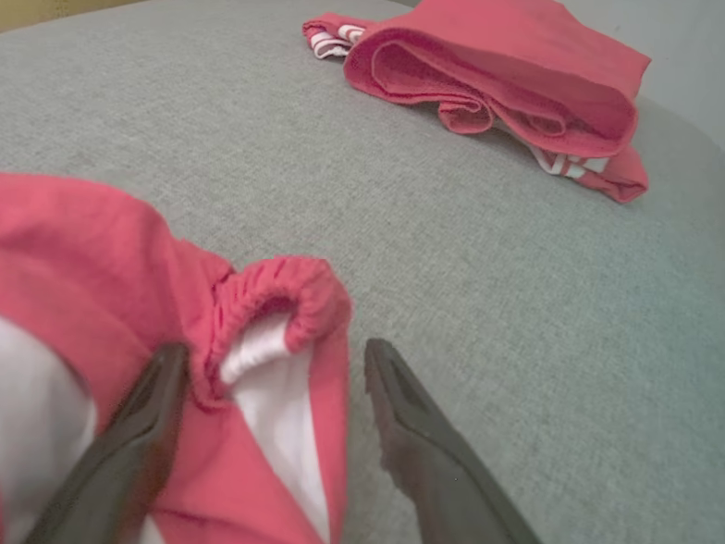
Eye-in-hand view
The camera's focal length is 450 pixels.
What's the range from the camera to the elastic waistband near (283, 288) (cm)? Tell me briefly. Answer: It's roughly 9.4 centimeters from the lens.
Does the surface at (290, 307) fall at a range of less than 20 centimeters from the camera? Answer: Yes.
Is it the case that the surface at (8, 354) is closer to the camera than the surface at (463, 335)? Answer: Yes.
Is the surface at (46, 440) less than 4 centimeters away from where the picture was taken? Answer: No.
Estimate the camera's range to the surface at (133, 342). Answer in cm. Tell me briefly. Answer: Around 8.3 centimeters.
